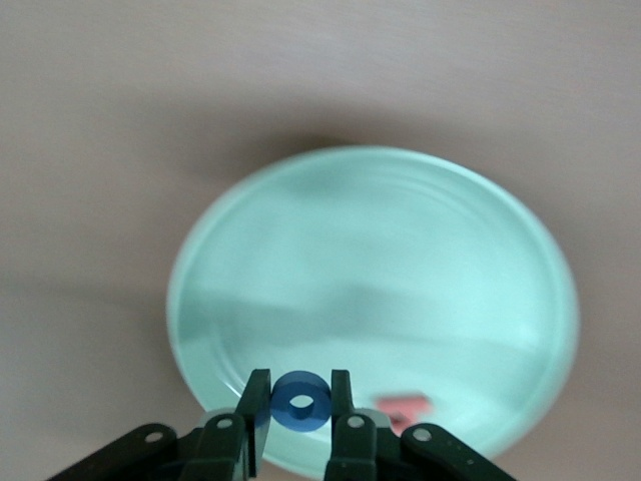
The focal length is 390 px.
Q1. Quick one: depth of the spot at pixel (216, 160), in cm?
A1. About 19.0 centimeters

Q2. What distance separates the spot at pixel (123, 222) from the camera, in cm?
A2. About 20.6 centimeters

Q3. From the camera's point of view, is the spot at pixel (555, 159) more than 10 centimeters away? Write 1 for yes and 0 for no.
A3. 1

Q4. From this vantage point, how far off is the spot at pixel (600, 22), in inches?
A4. About 6.2 inches

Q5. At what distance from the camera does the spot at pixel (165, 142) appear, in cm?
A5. About 18.8 centimeters

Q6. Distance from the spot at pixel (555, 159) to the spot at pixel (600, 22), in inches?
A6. About 2.2 inches

